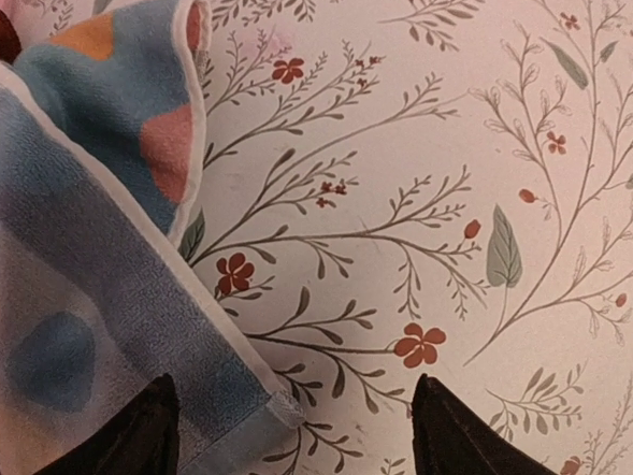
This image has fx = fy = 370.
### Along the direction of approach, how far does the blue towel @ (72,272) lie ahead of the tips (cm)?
2.8

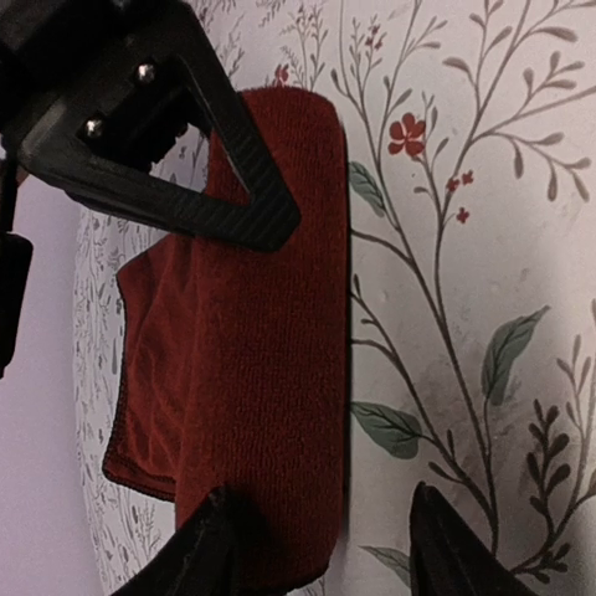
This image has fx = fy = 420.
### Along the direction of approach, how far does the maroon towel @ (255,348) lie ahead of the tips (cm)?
3.5

